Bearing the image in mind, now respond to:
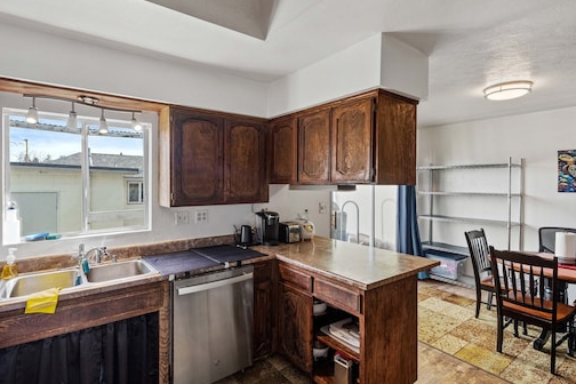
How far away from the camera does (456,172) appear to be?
4.68 meters

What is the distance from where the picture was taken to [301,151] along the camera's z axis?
8.82 feet

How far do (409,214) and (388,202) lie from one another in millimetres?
858

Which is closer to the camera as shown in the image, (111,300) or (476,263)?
(111,300)

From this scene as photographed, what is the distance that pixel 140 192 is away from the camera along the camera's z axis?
2.67m

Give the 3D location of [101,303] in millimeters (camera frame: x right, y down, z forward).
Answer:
(-1137, 674, 1829)

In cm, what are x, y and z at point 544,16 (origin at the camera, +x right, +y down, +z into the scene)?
(145, -100, 172)

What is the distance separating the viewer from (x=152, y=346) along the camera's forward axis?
6.70 ft

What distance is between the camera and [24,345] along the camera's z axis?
164cm

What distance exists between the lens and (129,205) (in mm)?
2695

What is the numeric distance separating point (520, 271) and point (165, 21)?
3.27 m

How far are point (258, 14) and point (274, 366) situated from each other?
2622 millimetres

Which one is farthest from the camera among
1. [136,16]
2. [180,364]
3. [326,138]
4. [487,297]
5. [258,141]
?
[487,297]

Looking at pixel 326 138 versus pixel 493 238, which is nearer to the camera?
pixel 326 138

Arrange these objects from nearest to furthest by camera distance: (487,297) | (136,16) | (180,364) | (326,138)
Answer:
1. (136,16)
2. (180,364)
3. (326,138)
4. (487,297)

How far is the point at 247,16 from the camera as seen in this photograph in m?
1.87

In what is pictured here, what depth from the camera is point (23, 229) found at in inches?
86.0

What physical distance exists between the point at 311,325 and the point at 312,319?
0.05 meters

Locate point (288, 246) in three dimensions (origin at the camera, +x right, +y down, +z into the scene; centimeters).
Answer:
(0, 50, 284)

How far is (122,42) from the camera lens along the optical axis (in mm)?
2001

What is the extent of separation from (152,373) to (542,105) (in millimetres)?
4813

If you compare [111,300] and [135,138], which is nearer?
[111,300]

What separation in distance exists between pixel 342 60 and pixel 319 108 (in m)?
0.43
